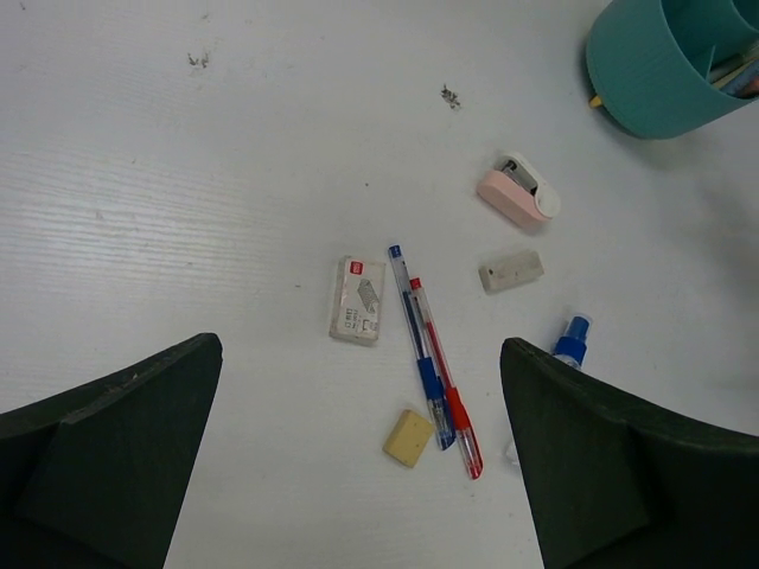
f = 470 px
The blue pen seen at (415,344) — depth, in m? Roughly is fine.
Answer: 0.33 meters
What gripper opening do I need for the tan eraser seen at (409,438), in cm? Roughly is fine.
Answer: 2 centimeters
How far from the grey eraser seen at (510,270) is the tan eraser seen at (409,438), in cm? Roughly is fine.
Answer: 15 centimeters
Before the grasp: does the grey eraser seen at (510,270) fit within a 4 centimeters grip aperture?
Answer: yes
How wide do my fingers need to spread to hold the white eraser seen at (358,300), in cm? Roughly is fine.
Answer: 3 centimeters
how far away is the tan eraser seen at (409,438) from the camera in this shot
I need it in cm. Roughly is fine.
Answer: 31 centimeters
